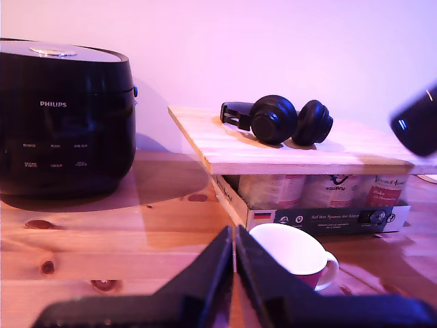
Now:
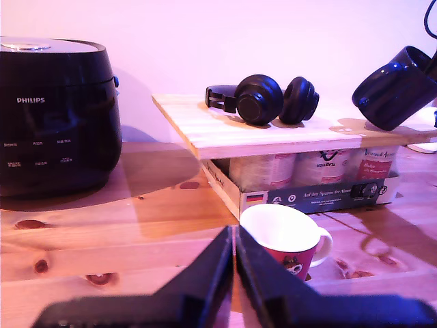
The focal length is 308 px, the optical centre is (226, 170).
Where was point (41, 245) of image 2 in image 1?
[49, 246]
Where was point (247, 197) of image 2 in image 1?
[255, 215]
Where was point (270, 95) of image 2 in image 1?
[284, 116]
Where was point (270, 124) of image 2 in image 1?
[282, 143]
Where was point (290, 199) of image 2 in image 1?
[297, 220]
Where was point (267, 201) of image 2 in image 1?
[274, 220]
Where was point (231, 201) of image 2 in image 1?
[238, 217]
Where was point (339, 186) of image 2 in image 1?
[347, 211]
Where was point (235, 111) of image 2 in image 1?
[249, 129]
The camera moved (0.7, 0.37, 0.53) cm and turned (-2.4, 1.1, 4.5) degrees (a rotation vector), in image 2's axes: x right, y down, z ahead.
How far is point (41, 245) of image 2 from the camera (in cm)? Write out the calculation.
Same point in image 1: (49, 246)
Lens distortion: small
With the camera's turn undone = (49, 246) rotated by (2.4, -1.1, -4.5) degrees = (49, 247)
Parallax in x = 49 - 41 = 8 px, too small to triangulate
Estimated depth ~ 38.7 cm
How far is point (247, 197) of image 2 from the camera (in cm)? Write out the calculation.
Same point in image 1: (255, 215)
Lens distortion: small
With the camera's turn undone = (255, 215) rotated by (2.4, -1.1, -4.5) degrees = (252, 200)
Parallax in x = 252 - 247 = 5 px, too small to triangulate
Estimated depth ~ 45.7 cm
